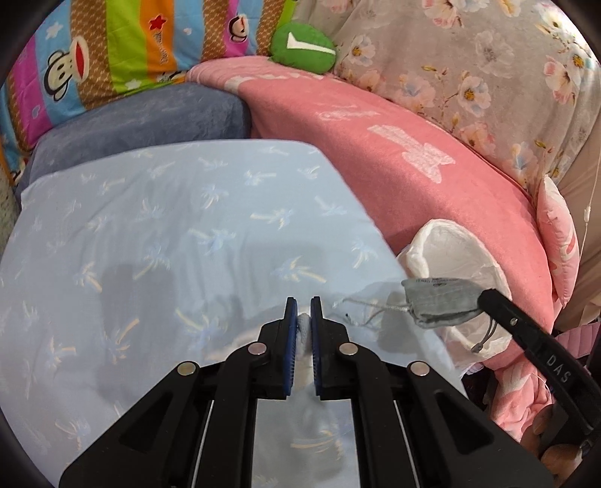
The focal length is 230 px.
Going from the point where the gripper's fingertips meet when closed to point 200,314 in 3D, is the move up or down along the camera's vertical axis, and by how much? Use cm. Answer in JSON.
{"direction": "down", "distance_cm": 2.9}

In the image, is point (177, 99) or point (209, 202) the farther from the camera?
point (177, 99)

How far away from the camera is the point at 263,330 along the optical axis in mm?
93

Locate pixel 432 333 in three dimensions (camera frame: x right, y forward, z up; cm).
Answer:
(15.3, 23.3, -10.6)

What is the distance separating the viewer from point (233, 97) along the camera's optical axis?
0.600 meters

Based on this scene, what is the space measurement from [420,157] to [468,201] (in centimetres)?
15.3

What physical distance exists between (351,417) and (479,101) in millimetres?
1089

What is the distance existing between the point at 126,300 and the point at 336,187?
337 mm

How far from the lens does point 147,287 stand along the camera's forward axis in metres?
0.191

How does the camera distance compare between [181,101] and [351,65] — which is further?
[351,65]

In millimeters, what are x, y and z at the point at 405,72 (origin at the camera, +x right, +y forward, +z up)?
(447, 749, 779)

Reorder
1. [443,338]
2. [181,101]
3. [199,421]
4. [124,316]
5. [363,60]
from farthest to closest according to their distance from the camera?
[363,60] > [181,101] > [443,338] > [124,316] > [199,421]

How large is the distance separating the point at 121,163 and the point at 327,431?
0.487m

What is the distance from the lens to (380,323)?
0.756ft

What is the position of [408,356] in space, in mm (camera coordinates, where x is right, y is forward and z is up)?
(110, 210, -119)

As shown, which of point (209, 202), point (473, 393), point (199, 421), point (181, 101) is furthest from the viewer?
point (181, 101)

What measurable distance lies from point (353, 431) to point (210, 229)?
10.29 inches

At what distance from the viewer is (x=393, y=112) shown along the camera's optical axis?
710mm

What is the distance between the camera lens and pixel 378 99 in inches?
31.27

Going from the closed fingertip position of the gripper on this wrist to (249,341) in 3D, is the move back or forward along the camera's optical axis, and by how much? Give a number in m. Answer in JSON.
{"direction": "forward", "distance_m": 0.059}

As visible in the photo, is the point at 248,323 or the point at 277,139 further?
the point at 277,139

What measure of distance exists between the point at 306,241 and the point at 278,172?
0.143m

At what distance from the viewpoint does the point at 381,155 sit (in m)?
0.427

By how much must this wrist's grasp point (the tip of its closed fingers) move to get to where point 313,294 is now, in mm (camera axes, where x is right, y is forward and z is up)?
(8, 106, -16)

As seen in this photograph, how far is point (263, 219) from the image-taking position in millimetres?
286

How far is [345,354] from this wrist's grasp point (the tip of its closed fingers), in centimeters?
5.9

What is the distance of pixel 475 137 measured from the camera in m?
0.716
